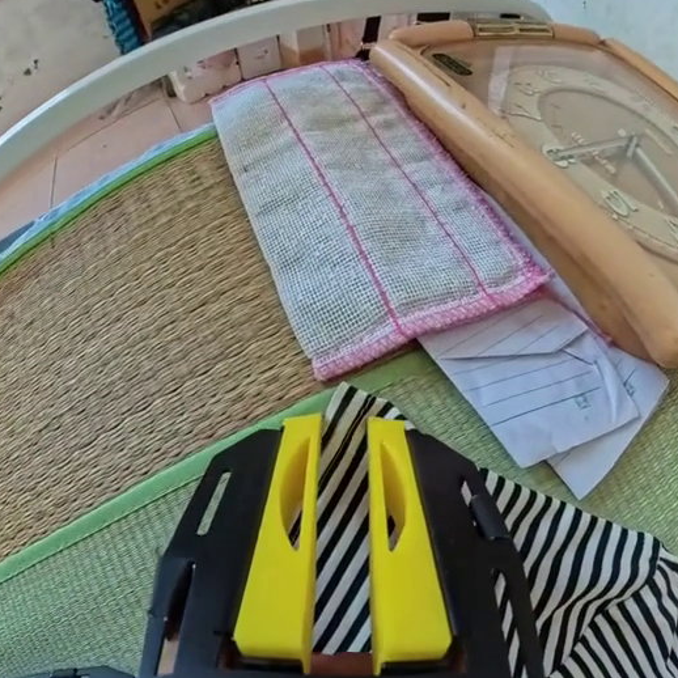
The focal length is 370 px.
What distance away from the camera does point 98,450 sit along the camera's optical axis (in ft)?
0.717

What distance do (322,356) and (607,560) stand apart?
21.8cm

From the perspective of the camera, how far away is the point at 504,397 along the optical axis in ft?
0.671

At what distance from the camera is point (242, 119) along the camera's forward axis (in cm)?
32.7

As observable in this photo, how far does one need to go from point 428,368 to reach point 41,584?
0.322 m

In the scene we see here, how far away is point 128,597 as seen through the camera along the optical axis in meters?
0.171

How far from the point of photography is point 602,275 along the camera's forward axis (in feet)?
0.619

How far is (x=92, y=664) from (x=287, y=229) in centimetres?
34.1

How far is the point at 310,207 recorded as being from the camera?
0.880 ft

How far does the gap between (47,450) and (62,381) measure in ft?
0.184

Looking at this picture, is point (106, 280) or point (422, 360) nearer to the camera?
point (422, 360)

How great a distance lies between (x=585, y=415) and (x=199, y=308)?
0.892ft

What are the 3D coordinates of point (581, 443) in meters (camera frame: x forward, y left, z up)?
(0.188, -0.149, -0.056)

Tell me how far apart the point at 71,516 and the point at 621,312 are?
0.390m

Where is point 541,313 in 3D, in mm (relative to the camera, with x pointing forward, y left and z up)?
(230, -136, 23)

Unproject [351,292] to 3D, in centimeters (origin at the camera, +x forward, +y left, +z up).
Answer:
(23.5, -0.8, 3.0)

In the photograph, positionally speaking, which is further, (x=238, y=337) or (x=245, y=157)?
(x=245, y=157)

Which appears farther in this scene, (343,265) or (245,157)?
(245,157)

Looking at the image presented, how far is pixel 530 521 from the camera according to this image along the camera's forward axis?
0.176m

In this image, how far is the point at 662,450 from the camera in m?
0.187

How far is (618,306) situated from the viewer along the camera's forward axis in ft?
0.613
